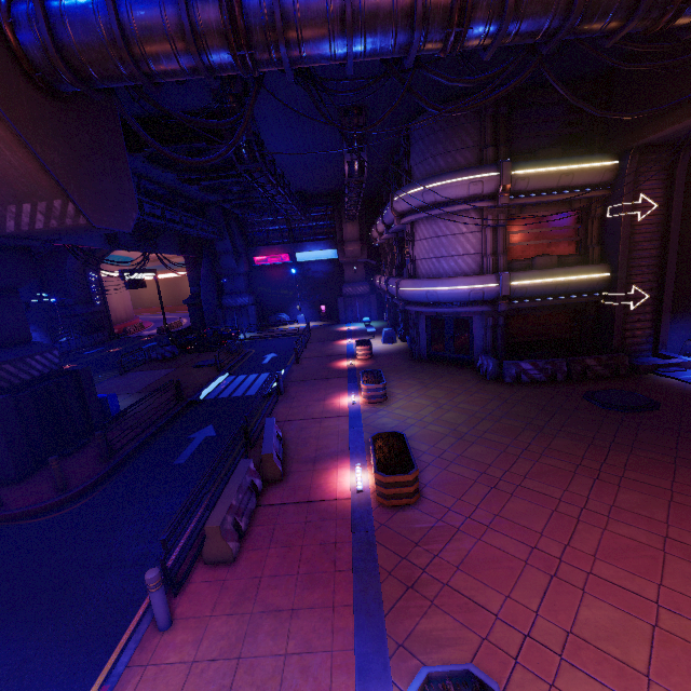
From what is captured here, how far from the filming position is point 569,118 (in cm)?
1538

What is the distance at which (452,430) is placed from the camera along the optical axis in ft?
37.7

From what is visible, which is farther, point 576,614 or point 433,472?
point 433,472

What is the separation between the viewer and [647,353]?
16266 mm

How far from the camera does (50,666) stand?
551 cm

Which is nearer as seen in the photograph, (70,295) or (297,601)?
(297,601)

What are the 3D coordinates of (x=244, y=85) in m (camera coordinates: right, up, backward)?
(-3.84, 9.88, -13.15)

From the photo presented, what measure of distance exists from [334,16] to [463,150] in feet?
32.8

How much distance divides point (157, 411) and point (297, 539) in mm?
10326

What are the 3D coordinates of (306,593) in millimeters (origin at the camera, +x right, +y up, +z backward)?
(-701, -4407, -6145)

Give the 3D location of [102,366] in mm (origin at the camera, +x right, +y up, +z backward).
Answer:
(-19456, -1682, -27609)

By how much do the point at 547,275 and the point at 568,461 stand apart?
9.62m

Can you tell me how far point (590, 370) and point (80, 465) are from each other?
65.0ft

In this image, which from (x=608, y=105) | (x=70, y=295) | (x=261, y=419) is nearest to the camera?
(x=261, y=419)

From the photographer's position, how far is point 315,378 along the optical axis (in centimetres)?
1856

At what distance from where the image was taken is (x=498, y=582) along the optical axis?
19.7 ft

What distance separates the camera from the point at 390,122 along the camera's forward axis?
17.8 m

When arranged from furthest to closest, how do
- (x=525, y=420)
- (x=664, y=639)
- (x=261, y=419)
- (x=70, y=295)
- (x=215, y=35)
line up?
(x=70, y=295), (x=261, y=419), (x=525, y=420), (x=215, y=35), (x=664, y=639)

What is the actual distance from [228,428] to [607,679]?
12380 millimetres

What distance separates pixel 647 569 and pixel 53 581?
37.3 ft

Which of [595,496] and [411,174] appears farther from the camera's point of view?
[411,174]

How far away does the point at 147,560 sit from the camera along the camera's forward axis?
7.47 meters

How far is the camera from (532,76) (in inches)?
570
